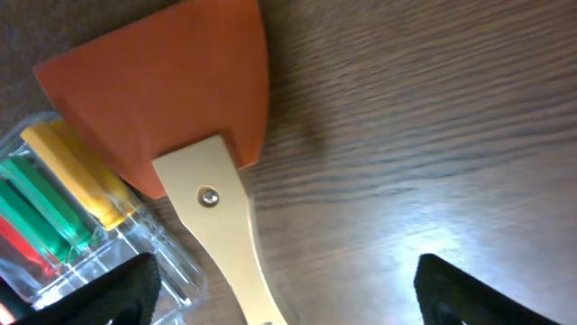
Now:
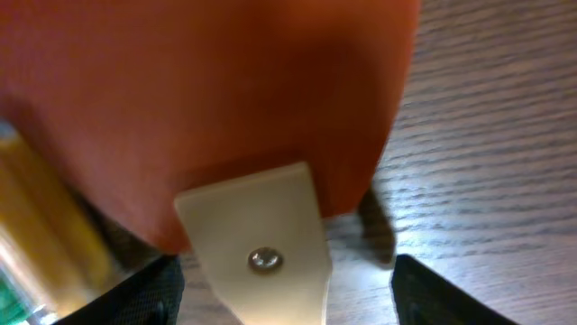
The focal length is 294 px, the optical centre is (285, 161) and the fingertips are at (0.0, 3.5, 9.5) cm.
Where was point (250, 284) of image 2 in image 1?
[202, 213]
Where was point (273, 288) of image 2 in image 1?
[216, 215]
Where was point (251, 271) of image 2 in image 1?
[201, 204]
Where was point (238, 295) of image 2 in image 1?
[193, 217]
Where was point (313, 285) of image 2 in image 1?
[237, 210]
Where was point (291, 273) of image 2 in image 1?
[225, 205]
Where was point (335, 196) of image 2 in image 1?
[246, 155]
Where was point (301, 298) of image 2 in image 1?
[233, 220]
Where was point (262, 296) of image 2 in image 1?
[208, 218]
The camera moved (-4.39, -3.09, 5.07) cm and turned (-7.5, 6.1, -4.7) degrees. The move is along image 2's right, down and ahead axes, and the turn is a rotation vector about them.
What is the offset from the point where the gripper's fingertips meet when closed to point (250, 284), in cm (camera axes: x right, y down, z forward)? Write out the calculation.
Same point in image 1: (202, 213)
Lens distortion: small
Without the rotation = (202, 213) rotated by (7.5, -6.1, 4.7) degrees = (166, 167)
Disparity in y = 167 − 284 = -117 px
Pixels from centre = 167 − 161 = 6 px
Depth = (focal length × move down − pixels from centre × move ahead) / disparity = (294 × (-3.09) − 6 × 5.07) / (-117) = (-908.46 − 30.42) / (-117) = -938.88 / (-117) = 8.0 cm
Right of the camera = (x − centre x) × depth / focal length = (250 − 285) × 8.0 / 294 = -1.0 cm
Down from the camera = (y − centre y) × depth / focal length = (284 − 161) × 8.0 / 294 = 3.3 cm
From the fingertips = (right, down, depth) − fingertips = (-1.0, 3.3, 8.0) − (0.0, 3.5, 9.5) = (-1.0, -0.2, -1.5) cm
Between the fingers? yes
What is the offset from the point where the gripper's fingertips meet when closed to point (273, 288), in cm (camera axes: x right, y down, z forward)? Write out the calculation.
Same point in image 1: (216, 215)
Lens distortion: small
Without the rotation = (216, 215) rotated by (7.5, -6.1, 4.7) degrees = (181, 170)
Disparity in y = 170 − 288 = -118 px
Pixels from centre = 170 − 161 = 9 px
Depth = (focal length × move down − pixels from centre × move ahead) / disparity = (294 × (-3.09) − 9 × 5.07) / (-118) = (-908.46 − 45.63) / (-118) = -954.09 / (-118) = 8.1 cm
Right of the camera = (x − centre x) × depth / focal length = (273 − 285) × 8.1 / 294 = -0.3 cm
Down from the camera = (y − centre y) × depth / focal length = (288 − 161) × 8.1 / 294 = 3.5 cm
From the fingertips = (right, down, depth) − fingertips = (-0.3, 3.5, 8.1) − (0.0, 3.5, 9.5) = (-0.3, 0.0, -1.4) cm
Between the fingers? yes
